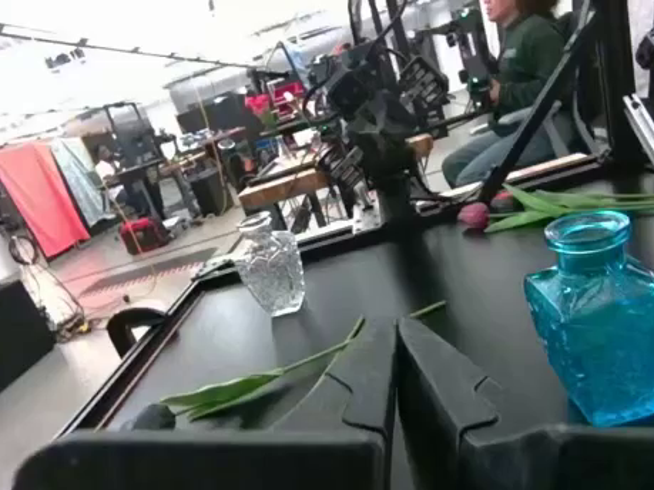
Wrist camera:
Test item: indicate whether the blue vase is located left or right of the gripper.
right
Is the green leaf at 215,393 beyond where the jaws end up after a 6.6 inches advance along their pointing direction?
yes
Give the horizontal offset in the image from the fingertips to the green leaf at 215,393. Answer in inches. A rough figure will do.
left 6 inches
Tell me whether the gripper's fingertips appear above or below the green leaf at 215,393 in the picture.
above
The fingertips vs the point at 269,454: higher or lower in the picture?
higher
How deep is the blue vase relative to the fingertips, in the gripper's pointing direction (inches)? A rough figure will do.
approx. 5 inches
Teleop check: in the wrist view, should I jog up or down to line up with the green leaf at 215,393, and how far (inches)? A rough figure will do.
down 8 inches
